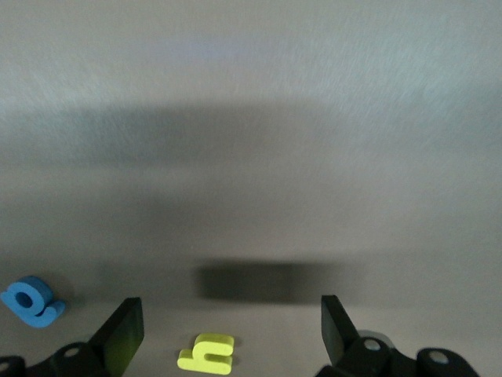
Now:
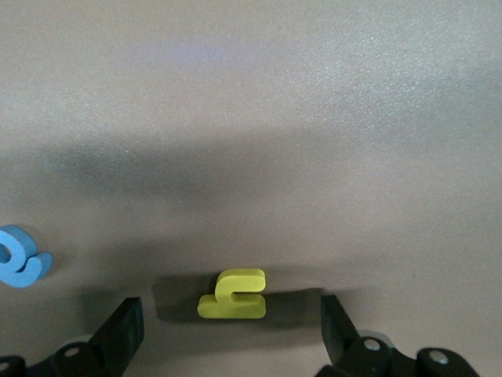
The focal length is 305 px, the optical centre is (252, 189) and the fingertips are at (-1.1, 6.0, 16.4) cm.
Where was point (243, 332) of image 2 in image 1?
out of view
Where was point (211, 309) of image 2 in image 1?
[188, 363]
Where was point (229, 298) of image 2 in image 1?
[203, 357]
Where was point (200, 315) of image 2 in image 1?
[179, 366]
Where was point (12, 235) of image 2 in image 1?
[31, 285]
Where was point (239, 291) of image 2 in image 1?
[211, 353]
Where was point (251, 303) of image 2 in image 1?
[220, 363]
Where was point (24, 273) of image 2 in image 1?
[43, 317]
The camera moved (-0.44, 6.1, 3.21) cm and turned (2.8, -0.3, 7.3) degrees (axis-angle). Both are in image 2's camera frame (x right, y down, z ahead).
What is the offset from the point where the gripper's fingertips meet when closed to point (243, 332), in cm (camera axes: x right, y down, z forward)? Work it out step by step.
Same point in image 1: out of view, so can't triangulate
Depth ≈ 15.8 cm
Right of the camera = (x − centre x) × depth / focal length = (243 − 252) × 15.8 / 305 = -0.5 cm
Down from the camera = (y − centre y) × depth / focal length = (332 − 189) × 15.8 / 305 = 7.4 cm
Offset = (right, down, depth) − fingertips = (-0.5, 7.4, 15.8) − (-1.1, 6.0, 16.4) = (0.6, 1.4, -0.6) cm
Between the fingers? maybe
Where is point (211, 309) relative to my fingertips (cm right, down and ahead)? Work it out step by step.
Same point in image 1: (188, 363)
Lens distortion: small
Corrected for the turn = (188, 363) rotated by (-2.8, 0.3, -7.3) degrees = (212, 390)
Disparity in y = 390 − 309 = 81 px
Pixels from centre = 390 − 189 = 201 px
Depth = (focal length × move down − pixels from centre × move ahead) / disparity = (305 × 6.1 − 201 × 3.21) / 81 = (1860.5 − 645.21) / 81 = 1215.29 / 81 = 15.0 cm
Right of the camera = (x − centre x) × depth / focal length = (211 − 252) × 15.0 / 305 = -2.0 cm
Down from the camera = (y − centre y) × depth / focal length = (309 − 189) × 15.0 / 305 = 5.9 cm
Offset = (right, down, depth) − fingertips = (-2.0, 5.9, 15.0) − (-1.1, 6.0, 16.4) = (-0.9, -0.1, -1.4) cm
Between the fingers? yes
